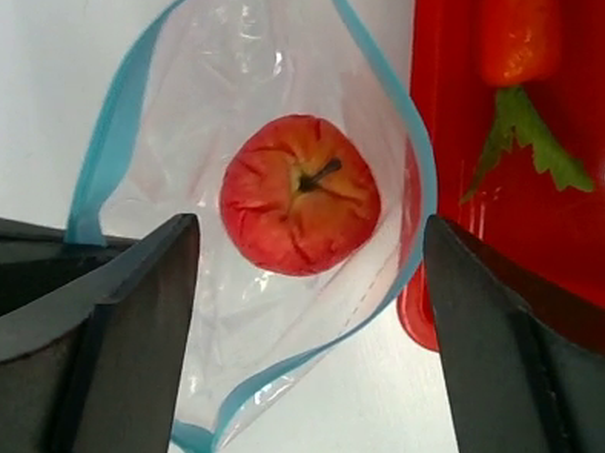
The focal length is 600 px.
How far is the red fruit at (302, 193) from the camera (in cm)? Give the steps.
Physical size ≈ 5.6 cm
Edge pixels: (235, 244), (358, 152)
Apparent size = sqrt((358 - 235)^2 + (244 - 152)^2) = 154 px
Distance = focal length * physical size / apparent size = 600 * 5.6 / 154 = 21.8 cm
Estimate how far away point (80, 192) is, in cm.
18.1
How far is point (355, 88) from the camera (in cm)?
35.6
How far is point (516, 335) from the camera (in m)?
0.08
